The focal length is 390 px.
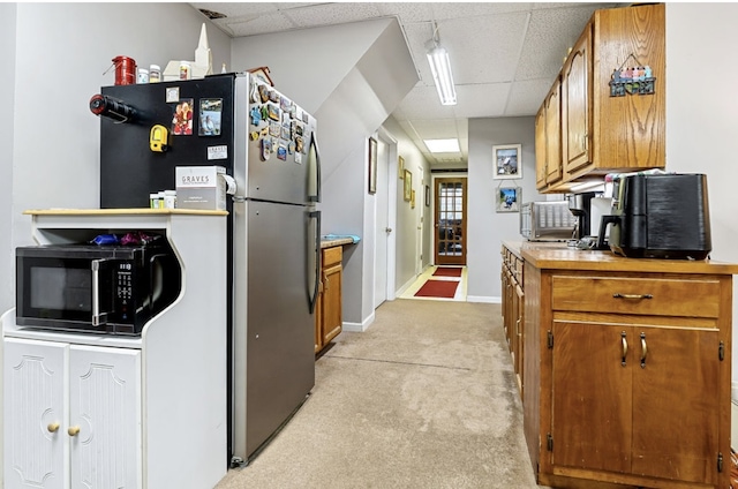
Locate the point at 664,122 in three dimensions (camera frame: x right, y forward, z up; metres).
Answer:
(1.59, 2.07, 0.65)

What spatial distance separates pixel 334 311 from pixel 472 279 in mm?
2588

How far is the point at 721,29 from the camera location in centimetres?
197

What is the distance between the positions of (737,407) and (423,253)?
6.74 metres

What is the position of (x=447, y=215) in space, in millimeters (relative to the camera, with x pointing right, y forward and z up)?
(2033, 9922, 757)

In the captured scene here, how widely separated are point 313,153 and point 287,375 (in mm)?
1243

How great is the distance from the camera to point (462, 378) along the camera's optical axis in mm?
2711

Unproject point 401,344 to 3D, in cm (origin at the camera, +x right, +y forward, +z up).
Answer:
(30, 350, -91)

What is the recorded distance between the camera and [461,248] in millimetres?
9930

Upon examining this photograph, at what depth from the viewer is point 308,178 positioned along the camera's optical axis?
2219mm

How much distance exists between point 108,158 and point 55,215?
51cm

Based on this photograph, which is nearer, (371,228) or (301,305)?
(301,305)

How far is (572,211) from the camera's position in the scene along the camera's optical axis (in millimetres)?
2580

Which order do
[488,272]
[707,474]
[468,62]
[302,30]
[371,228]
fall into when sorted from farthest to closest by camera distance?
[488,272]
[371,228]
[468,62]
[302,30]
[707,474]

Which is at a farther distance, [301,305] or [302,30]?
[302,30]

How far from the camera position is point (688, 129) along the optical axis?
2.07 meters

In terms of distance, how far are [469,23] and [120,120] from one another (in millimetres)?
2302

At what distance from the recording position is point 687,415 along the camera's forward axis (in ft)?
4.68

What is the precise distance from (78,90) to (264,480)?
6.40 feet

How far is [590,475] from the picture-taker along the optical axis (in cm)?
152

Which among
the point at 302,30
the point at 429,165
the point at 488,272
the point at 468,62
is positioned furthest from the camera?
the point at 429,165

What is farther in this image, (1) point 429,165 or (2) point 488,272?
(1) point 429,165

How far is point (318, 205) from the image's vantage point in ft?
13.6
